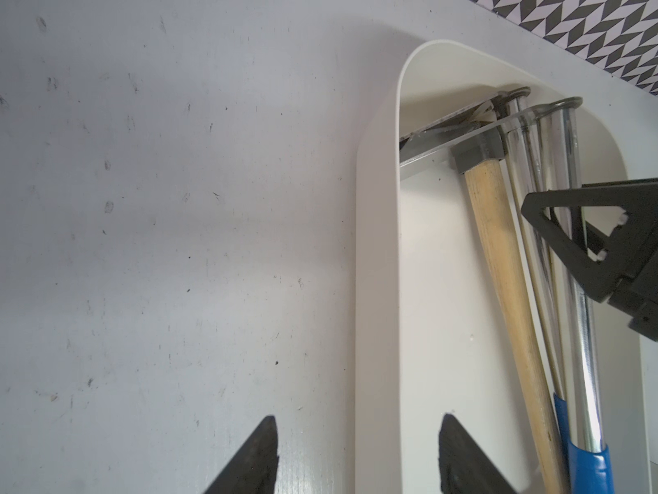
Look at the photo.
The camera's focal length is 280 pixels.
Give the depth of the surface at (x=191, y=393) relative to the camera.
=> Depth: 6.9 in.
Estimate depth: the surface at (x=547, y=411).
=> The surface at (x=547, y=411) sits about 9.0 in away.
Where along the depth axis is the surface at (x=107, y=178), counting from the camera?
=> About 6.8 in.
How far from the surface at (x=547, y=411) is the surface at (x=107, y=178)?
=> Just about 14.6 in.
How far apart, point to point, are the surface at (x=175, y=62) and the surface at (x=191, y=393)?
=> Just about 8.3 in.
